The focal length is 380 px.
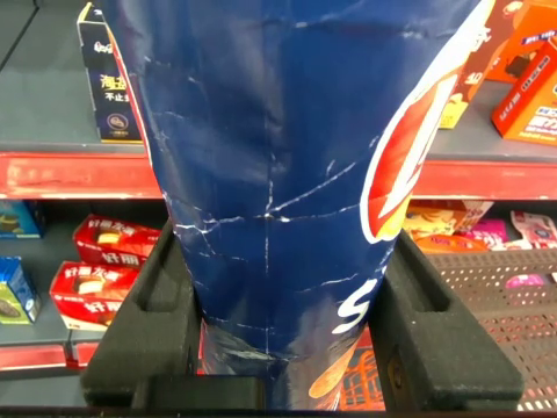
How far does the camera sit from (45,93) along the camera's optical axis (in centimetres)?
31.7

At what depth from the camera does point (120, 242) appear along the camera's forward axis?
0.60 m

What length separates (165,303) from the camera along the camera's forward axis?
0.08m

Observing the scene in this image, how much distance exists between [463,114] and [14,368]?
2.508 feet

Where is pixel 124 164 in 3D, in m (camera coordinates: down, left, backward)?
(-0.037, 0.128, -0.310)

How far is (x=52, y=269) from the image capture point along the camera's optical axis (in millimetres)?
644

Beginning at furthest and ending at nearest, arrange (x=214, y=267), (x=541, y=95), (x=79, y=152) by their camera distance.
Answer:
1. (x=541, y=95)
2. (x=79, y=152)
3. (x=214, y=267)

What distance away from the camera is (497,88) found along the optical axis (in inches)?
19.82

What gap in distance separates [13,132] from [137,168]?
97 millimetres

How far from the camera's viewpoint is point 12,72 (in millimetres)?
323

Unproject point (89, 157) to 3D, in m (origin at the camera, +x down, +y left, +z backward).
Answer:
(-0.042, 0.154, -0.300)

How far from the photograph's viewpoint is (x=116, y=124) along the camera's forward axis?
29.7 cm

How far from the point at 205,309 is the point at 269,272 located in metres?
0.03

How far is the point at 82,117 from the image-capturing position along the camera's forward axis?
30.8 cm

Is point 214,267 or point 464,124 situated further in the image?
point 464,124

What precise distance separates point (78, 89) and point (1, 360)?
0.51 meters

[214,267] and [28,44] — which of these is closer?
[214,267]
